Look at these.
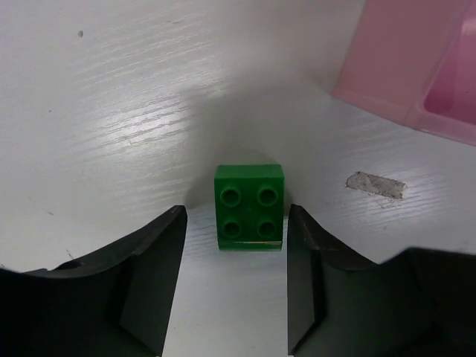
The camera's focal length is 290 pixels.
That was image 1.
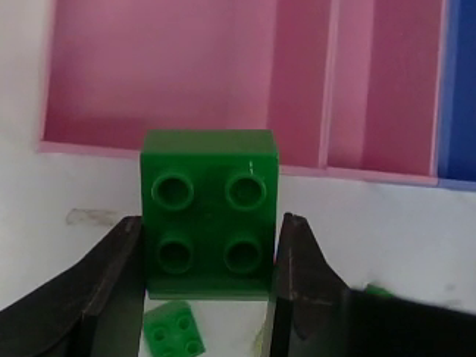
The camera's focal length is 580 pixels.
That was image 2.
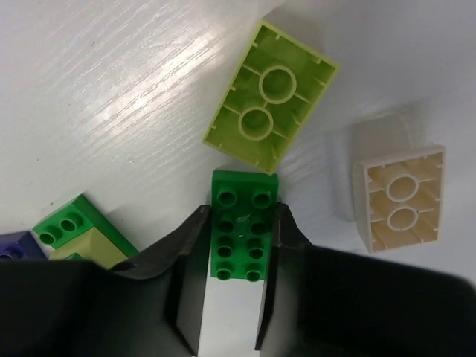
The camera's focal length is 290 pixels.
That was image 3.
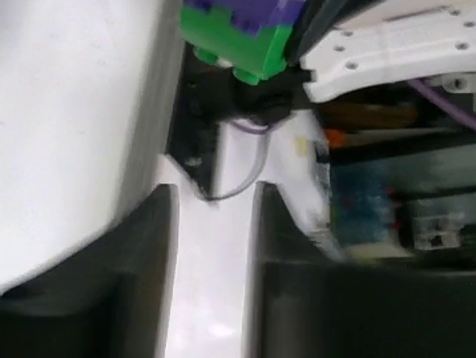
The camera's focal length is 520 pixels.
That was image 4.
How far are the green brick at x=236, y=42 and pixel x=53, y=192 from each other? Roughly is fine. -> Approx. 28 cm.
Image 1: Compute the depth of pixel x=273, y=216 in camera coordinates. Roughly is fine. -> Approx. 14 cm.
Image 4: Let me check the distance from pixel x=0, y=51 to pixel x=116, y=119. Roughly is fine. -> Approx. 14 cm.
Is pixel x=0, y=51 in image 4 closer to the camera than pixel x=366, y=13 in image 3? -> No.
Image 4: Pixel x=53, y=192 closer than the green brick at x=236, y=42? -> No.
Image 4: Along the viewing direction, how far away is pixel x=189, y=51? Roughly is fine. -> Approx. 61 cm.
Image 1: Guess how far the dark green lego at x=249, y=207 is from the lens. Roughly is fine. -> Approx. 14 cm.
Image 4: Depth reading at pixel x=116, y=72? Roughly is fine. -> Approx. 49 cm.
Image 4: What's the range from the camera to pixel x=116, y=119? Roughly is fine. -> Approx. 48 cm.
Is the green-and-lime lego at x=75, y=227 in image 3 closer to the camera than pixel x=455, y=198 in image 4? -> Yes.
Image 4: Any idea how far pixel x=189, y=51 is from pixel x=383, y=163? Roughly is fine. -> Approx. 432 cm.
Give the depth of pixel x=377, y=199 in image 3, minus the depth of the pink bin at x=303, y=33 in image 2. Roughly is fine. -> -22 cm.
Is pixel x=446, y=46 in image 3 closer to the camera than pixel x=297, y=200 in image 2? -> Yes.
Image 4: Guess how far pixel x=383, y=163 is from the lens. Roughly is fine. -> Approx. 471 cm.
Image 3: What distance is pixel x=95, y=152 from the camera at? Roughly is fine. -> Approx. 14 cm.
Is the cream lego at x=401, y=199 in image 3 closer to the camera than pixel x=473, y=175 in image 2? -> Yes.
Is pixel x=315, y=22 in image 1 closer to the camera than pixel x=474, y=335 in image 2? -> No.
